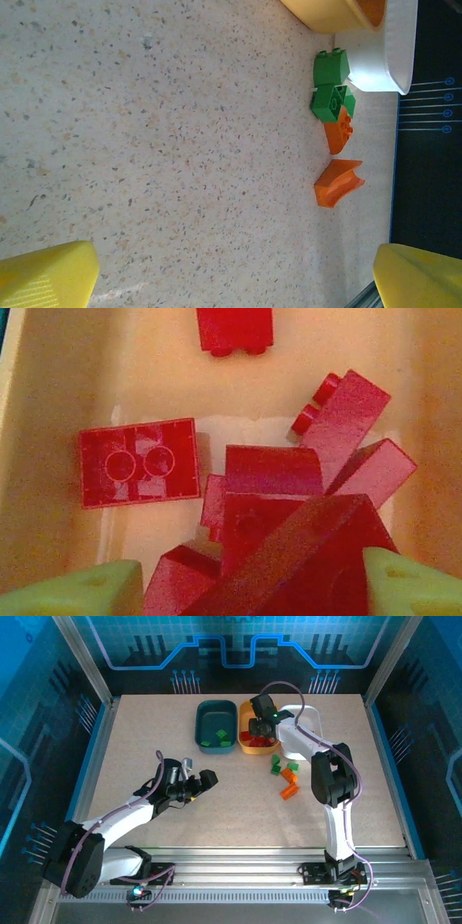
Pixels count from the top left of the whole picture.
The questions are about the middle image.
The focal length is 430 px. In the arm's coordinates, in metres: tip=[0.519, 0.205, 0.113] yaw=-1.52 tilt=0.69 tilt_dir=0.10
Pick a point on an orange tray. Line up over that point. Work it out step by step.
Orange tray: pixel (0, 480)
Going straight down, the gripper lands at: (241, 576)
Gap right in the image ≈ -0.077 m
Gap up in the image ≈ 0.024 m
Image right, in the arm's axes = (cos(yaw), sin(yaw)) = (cos(-1.52), sin(-1.52)) = (0.051, -0.999)
Image up, in the arm's axes = (-sin(yaw), cos(yaw)) = (0.999, 0.051)
Move = gap right × image right + gap up × image up = -0.077 × (0.051, -0.999) + 0.024 × (0.999, 0.051) = (0.020, 0.078) m
Goal = tip + move = (0.519, 0.205) + (0.020, 0.078) = (0.539, 0.283) m
Distance to move = √(0.020² + 0.078²) = 0.081 m
Lined up before moving (within 0.02 m)? 0.081 ≥ 0.02, so no
